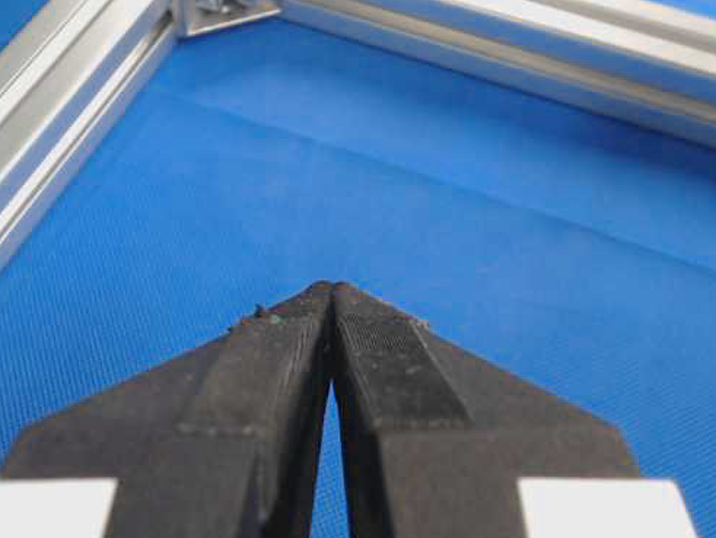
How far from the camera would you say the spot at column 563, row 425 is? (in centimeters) 7.7 cm
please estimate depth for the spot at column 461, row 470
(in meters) 0.071 m
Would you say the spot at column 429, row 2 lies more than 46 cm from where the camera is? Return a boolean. false
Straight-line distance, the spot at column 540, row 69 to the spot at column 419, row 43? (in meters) 0.041 m
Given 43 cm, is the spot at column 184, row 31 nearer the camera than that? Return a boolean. true
